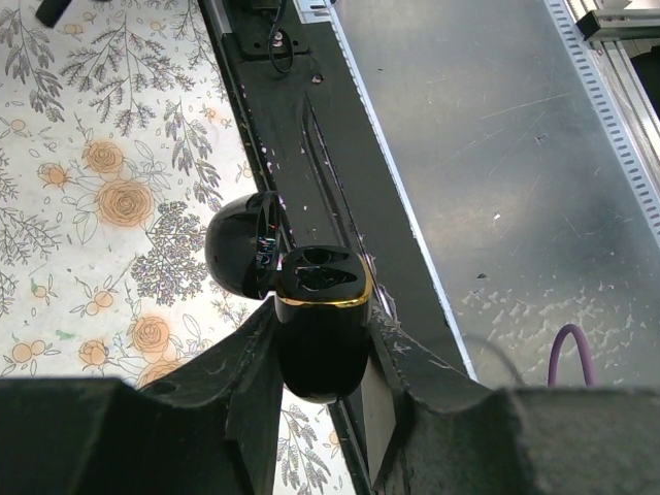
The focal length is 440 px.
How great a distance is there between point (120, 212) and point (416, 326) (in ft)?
0.884

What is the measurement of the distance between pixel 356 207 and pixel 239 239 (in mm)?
326

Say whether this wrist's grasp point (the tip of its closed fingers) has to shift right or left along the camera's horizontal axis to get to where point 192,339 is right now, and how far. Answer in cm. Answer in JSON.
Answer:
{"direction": "left", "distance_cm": 10.4}

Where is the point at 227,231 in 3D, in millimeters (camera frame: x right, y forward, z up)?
(-23, 98, 4)

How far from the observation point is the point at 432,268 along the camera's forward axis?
43.0cm

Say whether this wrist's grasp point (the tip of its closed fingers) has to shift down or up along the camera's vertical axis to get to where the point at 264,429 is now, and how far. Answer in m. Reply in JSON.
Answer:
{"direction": "down", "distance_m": 0.017}

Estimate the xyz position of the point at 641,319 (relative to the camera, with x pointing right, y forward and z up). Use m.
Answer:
(0.365, 0.514, -0.084)

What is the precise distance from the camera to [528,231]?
48.7 centimetres

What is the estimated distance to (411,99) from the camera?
18.92 inches

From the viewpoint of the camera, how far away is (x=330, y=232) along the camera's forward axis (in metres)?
0.404

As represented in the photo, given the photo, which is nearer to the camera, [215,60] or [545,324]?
[215,60]

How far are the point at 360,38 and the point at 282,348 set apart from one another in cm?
45.1

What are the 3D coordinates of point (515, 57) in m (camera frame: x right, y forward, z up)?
(0.235, 0.561, 0.241)

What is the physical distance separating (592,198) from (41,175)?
57.7 centimetres

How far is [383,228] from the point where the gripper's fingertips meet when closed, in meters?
0.280

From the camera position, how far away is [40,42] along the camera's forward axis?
1.184ft

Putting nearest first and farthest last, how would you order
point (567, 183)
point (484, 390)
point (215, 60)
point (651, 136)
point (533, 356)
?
1. point (484, 390)
2. point (215, 60)
3. point (533, 356)
4. point (567, 183)
5. point (651, 136)

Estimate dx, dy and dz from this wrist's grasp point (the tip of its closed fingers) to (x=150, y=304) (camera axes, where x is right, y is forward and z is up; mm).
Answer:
(-135, 187, -23)

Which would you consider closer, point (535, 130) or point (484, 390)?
point (484, 390)

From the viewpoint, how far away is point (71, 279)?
0.322m

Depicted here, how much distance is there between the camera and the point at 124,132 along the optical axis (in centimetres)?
36.5

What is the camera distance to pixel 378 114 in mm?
459

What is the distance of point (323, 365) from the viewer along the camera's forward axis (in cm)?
10.4

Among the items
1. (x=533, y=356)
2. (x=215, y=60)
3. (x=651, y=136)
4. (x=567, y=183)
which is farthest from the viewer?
(x=651, y=136)

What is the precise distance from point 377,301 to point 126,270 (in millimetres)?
211

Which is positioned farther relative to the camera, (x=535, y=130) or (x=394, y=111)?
(x=535, y=130)
